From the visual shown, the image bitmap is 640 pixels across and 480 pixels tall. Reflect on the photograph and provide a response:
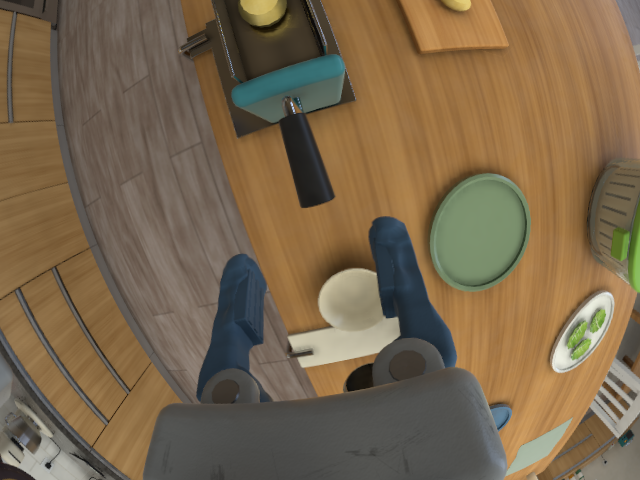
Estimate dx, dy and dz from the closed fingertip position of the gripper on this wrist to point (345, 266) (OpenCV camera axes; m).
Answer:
(0.041, 0.032, 0.278)

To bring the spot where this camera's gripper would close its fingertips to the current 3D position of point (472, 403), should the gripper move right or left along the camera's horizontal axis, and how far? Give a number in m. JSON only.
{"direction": "right", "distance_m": 0.028}

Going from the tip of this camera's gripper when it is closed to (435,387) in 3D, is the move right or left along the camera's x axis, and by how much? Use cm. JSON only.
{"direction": "right", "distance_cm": 2.3}

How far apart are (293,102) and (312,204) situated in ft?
0.218

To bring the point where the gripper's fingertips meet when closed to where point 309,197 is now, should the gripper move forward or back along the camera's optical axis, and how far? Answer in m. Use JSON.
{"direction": "forward", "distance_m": 0.039}

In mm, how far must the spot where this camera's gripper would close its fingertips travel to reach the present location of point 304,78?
154

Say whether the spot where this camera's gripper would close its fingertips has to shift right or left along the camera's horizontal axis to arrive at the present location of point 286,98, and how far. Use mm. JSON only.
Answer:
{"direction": "left", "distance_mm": 18}

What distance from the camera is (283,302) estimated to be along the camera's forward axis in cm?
42.5

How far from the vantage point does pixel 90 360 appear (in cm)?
93.3

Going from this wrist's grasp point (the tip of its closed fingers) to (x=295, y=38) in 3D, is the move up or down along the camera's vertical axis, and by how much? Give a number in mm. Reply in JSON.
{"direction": "up", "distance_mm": 190}

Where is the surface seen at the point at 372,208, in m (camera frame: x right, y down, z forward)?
(0.073, -0.044, 0.372)

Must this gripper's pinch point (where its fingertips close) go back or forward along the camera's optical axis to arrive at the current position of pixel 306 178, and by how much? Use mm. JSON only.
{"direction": "forward", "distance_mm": 36}

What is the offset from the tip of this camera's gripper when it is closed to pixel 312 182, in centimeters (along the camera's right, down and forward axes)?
(-0.2, -4.2, 3.7)

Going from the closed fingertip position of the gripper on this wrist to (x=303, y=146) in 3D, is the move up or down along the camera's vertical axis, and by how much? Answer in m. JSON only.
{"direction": "up", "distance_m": 0.063}

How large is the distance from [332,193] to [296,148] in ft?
0.117

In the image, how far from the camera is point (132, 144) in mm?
1074

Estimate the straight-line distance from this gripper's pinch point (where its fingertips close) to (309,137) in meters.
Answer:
0.077

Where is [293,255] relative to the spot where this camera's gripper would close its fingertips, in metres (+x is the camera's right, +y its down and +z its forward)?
(-0.037, 0.015, 0.276)

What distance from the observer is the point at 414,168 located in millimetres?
351

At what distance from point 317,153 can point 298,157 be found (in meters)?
0.012
